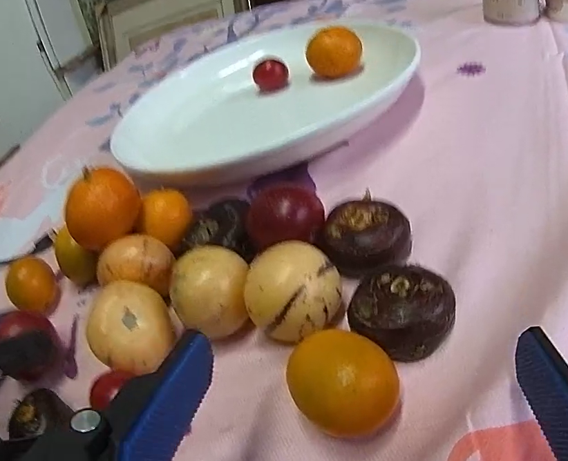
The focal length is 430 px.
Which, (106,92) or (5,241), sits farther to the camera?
(106,92)

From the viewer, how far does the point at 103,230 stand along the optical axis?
21.2 cm

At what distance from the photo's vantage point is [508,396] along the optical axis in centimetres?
11.8

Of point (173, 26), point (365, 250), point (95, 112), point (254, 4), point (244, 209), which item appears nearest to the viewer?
point (365, 250)

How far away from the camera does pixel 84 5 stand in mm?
1356

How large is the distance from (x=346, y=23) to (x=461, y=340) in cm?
33.8

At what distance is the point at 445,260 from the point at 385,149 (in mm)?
101

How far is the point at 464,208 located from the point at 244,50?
312 mm

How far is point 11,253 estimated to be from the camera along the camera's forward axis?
322 millimetres

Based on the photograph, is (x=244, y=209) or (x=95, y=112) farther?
(x=95, y=112)

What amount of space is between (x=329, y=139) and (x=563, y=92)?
7.24 inches

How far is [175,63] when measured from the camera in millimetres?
548

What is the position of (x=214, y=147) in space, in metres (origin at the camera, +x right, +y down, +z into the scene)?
(-0.054, -0.062, 0.318)

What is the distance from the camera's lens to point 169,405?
0.09 meters

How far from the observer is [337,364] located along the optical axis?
133mm

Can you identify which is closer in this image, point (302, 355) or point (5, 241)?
point (302, 355)

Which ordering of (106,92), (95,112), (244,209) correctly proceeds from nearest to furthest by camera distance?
(244,209) < (95,112) < (106,92)

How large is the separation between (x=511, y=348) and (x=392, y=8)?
474 millimetres

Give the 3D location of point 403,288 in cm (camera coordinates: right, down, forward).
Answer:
(4.5, 2.2, 15.6)

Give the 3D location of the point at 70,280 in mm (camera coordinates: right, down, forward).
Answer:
(-150, 34, 268)

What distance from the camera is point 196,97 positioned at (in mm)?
400

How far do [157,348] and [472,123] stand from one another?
0.23 meters

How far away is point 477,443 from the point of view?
11.0 cm
